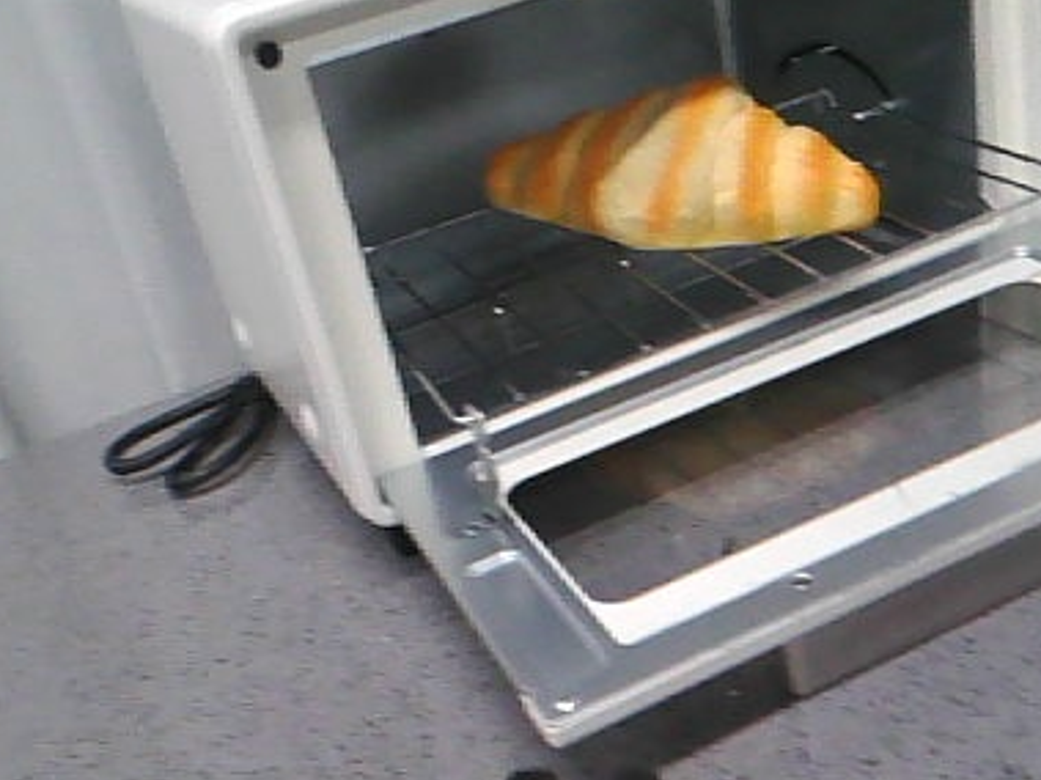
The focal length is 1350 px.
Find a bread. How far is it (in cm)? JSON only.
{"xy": [688, 166], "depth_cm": 47.9}
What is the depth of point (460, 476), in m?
0.465
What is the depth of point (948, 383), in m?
0.529
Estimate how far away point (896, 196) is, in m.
0.581
